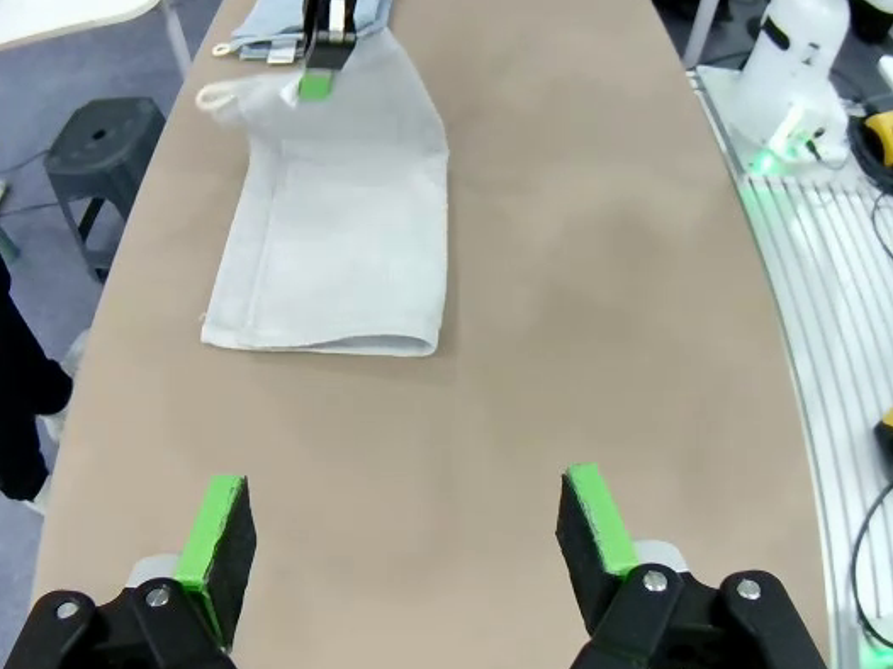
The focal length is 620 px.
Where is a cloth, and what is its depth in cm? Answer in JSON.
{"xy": [333, 260], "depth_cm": 51.2}
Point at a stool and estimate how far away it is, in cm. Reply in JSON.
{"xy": [99, 155], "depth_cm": 124.7}
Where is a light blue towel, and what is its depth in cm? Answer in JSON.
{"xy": [274, 19], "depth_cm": 68.2}
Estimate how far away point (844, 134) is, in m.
0.732
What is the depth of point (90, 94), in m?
2.069
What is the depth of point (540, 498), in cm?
40.7
